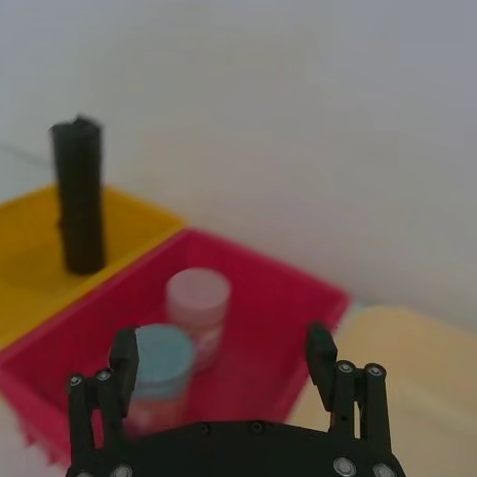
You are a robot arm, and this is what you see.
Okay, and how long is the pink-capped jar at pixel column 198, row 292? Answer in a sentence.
Tip to tip, the pink-capped jar at pixel column 198, row 292 measures about 8.8 cm.
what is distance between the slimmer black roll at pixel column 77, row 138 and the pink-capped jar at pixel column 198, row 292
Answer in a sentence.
As the crow flies, the slimmer black roll at pixel column 77, row 138 to the pink-capped jar at pixel column 198, row 292 is 18.0 cm.
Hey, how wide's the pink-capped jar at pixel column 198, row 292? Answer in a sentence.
The pink-capped jar at pixel column 198, row 292 is roughly 4.4 cm across.
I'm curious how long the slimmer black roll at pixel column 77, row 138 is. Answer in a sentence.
The overall length of the slimmer black roll at pixel column 77, row 138 works out to 16.7 cm.
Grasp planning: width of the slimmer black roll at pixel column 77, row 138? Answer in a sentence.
Measured across, the slimmer black roll at pixel column 77, row 138 comes to 4.1 cm.
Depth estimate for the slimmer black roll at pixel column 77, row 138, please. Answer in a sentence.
The range from the camera to the slimmer black roll at pixel column 77, row 138 is 36.8 cm.
